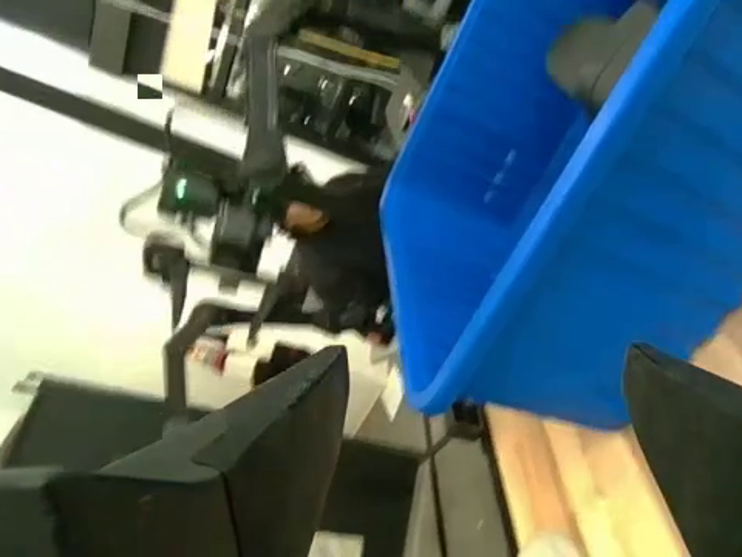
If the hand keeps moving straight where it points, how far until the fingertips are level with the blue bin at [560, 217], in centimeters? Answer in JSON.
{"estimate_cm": 19.1}
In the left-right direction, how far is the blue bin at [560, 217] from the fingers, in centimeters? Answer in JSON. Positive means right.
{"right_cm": 5.8}
